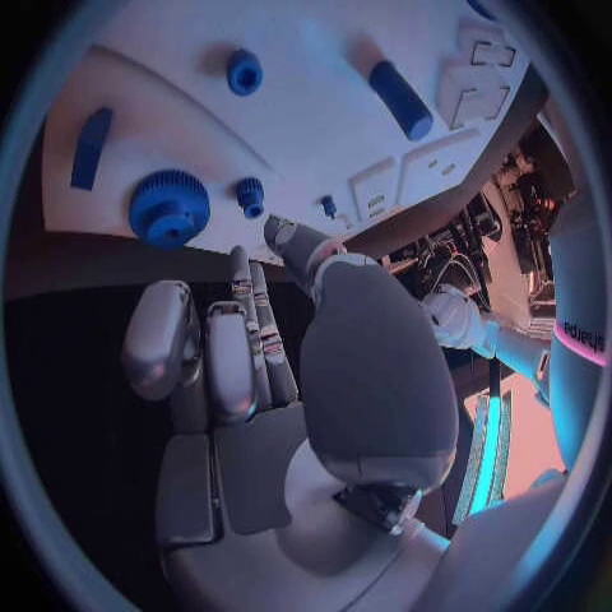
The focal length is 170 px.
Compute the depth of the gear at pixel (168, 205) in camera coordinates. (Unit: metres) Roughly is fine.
about 0.08 metres
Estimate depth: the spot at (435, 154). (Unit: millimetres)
about 126 millimetres
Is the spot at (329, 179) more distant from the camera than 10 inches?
nope
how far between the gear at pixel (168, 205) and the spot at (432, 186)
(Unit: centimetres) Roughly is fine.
about 33 centimetres
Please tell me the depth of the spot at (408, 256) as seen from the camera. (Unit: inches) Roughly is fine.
about 56 inches
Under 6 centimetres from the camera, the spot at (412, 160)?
nope
